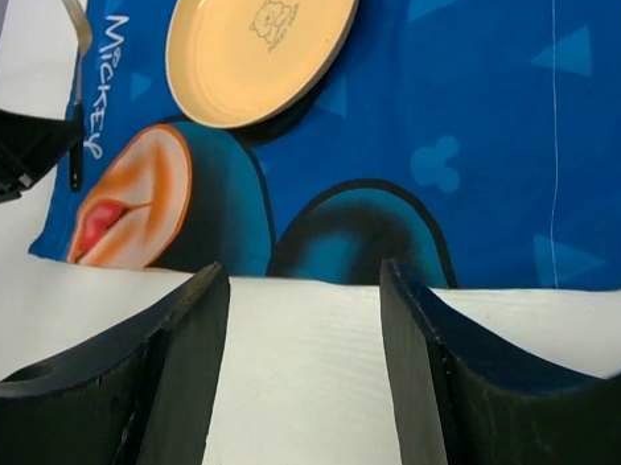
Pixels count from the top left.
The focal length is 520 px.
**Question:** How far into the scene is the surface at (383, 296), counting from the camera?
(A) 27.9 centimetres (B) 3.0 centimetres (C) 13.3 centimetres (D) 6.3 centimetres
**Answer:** C

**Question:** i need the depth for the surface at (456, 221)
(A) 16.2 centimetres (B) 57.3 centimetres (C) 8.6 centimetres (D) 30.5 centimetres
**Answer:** D

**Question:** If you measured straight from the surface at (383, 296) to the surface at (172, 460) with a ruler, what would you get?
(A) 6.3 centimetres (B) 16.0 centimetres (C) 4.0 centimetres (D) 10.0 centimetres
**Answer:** A

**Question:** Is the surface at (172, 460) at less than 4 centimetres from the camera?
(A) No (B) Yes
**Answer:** A

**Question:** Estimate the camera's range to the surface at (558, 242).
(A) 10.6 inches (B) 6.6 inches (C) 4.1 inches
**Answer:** A

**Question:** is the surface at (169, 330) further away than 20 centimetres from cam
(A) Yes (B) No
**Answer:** B

